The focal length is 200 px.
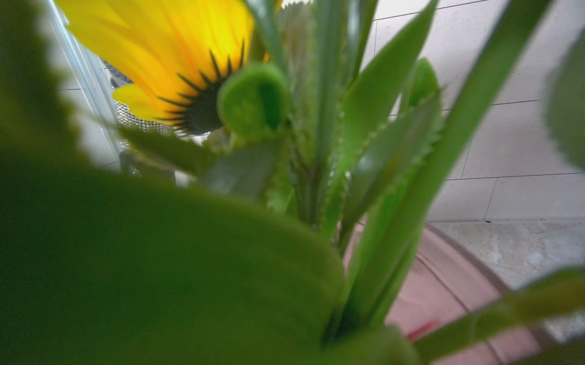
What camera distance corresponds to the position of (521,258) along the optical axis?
278mm

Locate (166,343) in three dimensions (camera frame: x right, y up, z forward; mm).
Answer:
(-39, -47, 65)

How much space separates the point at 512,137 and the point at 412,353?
0.462 m

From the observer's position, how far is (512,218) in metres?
0.389

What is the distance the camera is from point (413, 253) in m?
0.093

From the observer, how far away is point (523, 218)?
0.382 meters

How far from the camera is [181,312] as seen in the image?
6.8 cm

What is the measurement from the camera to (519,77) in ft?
1.008

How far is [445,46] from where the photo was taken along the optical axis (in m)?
0.308

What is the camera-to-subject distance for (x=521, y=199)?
376 millimetres

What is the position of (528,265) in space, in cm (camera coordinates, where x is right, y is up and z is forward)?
(31.6, -9.9, 26.8)

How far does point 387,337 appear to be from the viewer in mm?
59

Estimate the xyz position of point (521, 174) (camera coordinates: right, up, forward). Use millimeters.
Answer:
(414, 18, 361)

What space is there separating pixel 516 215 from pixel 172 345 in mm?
569
